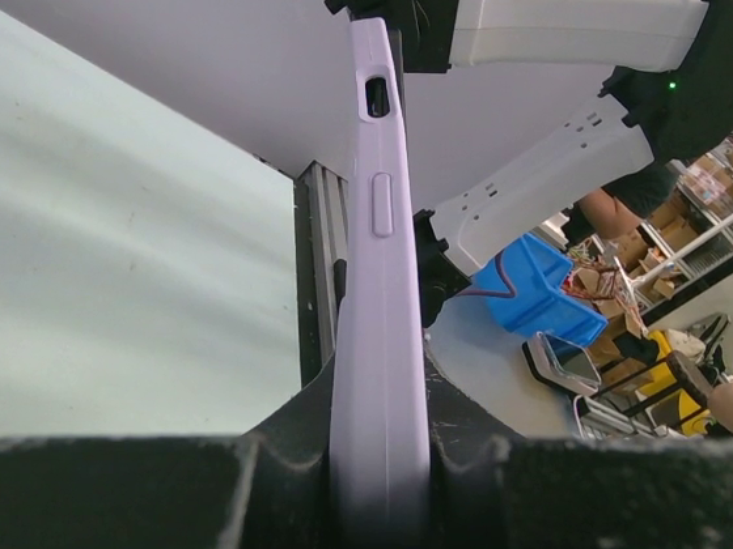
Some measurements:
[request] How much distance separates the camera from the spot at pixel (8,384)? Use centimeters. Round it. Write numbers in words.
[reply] thirty-one centimetres
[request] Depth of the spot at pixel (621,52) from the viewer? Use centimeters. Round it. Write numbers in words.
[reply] thirty-six centimetres
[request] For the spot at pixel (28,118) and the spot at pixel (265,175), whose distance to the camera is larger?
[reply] the spot at pixel (265,175)
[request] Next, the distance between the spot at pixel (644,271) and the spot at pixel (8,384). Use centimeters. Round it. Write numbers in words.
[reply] four hundred thirty-nine centimetres
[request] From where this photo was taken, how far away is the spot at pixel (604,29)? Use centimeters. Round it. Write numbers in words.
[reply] thirty-five centimetres
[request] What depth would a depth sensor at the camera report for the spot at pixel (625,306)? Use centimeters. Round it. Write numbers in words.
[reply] three hundred fifty-nine centimetres
